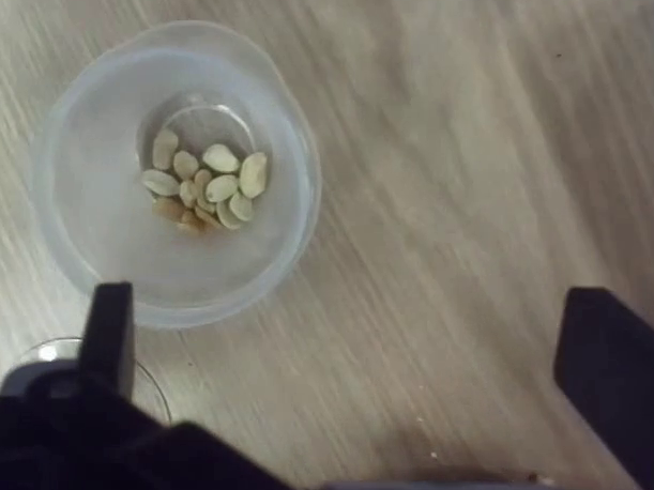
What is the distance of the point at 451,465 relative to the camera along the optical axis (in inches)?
13.28

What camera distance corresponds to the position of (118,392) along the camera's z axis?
0.394 ft

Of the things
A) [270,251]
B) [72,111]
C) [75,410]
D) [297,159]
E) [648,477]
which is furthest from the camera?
[270,251]

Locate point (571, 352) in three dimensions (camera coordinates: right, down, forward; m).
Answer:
(0.048, 0.021, 0.167)

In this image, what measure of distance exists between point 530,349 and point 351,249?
0.258 feet

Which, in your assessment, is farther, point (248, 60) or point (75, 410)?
point (248, 60)

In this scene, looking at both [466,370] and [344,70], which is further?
[466,370]

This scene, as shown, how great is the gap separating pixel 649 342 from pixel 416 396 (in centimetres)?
19.3

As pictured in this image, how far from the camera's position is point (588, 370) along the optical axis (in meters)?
0.161

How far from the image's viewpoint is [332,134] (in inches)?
11.85

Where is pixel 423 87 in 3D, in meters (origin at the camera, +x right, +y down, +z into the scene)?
(0.035, -0.058, 0.295)

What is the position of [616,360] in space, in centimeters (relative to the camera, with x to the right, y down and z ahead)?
(5.0, 2.0, 15.0)

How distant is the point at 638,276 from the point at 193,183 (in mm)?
170

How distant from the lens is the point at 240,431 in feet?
1.110

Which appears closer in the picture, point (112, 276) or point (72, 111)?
point (72, 111)

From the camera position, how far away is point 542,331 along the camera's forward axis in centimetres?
31.9

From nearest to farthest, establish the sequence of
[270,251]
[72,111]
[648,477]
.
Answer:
[648,477], [72,111], [270,251]

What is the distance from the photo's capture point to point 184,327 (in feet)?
1.066

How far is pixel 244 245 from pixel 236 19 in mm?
88

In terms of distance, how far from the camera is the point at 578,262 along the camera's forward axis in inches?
12.24

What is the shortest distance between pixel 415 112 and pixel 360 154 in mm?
25

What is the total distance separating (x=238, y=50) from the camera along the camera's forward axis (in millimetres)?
293

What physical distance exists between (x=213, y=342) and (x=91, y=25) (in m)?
0.138
